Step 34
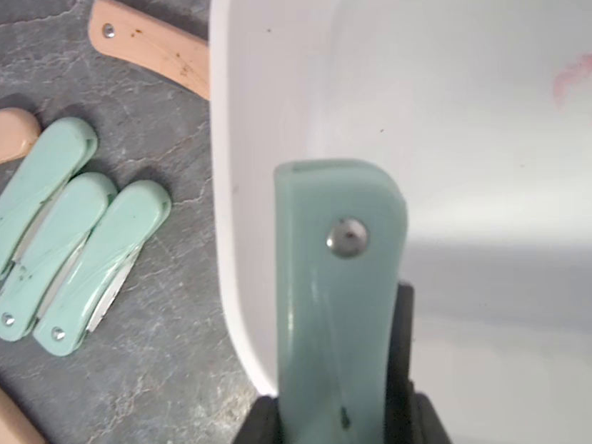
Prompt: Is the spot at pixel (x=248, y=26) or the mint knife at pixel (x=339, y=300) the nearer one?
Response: the mint knife at pixel (x=339, y=300)

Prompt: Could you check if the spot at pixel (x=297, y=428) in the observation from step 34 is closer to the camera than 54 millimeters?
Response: no

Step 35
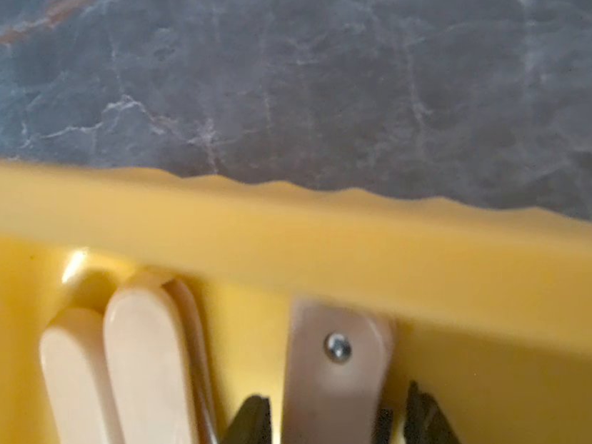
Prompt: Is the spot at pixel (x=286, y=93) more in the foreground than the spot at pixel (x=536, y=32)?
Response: no

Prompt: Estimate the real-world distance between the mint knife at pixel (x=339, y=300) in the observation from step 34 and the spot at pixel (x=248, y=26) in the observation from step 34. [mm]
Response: roughly 91 millimeters

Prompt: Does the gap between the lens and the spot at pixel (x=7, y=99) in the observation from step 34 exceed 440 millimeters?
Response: no

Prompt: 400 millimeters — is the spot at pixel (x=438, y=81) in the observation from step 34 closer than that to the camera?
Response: yes

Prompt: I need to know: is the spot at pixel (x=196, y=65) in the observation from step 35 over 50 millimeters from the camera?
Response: yes

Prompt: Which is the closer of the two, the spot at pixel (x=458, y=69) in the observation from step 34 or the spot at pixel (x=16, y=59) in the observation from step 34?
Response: the spot at pixel (x=458, y=69) in the observation from step 34

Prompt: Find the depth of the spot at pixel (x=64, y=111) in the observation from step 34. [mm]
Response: roughly 230 millimeters

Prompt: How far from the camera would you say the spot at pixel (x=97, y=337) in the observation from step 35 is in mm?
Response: roughly 126 millimeters

